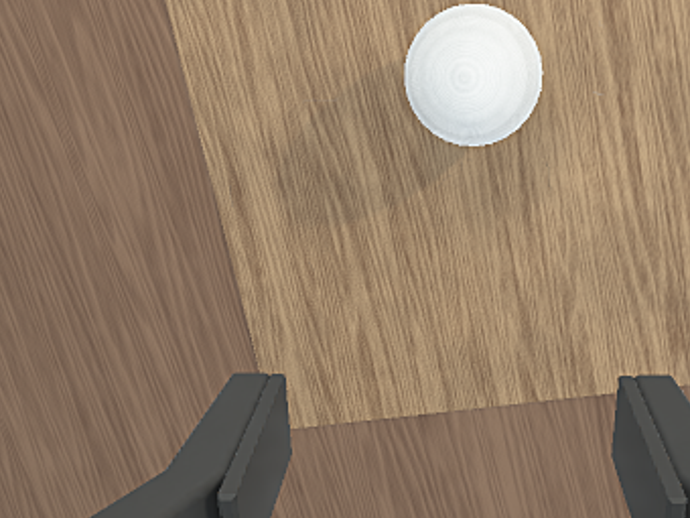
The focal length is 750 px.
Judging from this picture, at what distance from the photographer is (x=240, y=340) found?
470 millimetres

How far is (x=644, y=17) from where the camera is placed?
361 millimetres

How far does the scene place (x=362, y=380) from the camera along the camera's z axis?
45.3 cm

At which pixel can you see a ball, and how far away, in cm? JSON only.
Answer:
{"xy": [473, 74], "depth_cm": 32.7}

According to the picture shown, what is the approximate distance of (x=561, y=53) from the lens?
376mm

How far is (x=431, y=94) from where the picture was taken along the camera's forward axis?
13.35 inches

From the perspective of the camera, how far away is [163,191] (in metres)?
0.46

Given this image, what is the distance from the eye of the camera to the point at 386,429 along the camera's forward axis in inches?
18.06

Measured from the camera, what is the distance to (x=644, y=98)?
370mm

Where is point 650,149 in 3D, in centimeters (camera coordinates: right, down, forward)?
(15.9, -5.7, 37.5)

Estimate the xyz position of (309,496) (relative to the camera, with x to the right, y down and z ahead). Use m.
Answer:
(-0.021, 0.150, 0.485)
